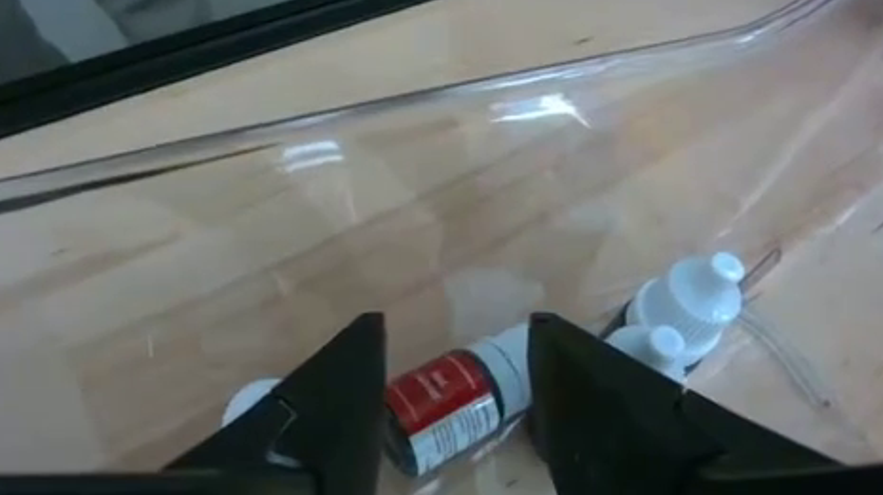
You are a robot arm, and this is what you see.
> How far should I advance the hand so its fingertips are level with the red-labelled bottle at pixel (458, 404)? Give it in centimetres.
0.5 centimetres
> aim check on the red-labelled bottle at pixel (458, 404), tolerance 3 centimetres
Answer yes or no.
yes
